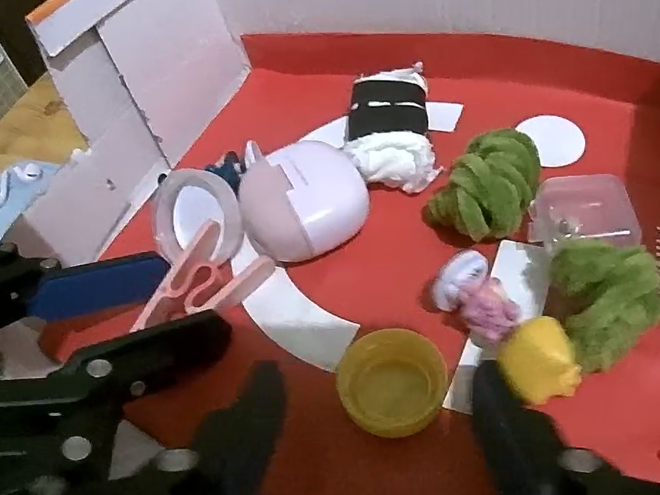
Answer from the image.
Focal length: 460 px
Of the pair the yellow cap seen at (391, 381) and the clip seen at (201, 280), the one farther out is the clip.
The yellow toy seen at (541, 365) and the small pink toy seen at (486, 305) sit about 1.0 inches from each other.
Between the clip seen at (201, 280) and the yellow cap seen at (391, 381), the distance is 3.1 inches.
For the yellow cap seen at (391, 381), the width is 1.2 inches.
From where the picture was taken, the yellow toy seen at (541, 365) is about 4.3 inches away.
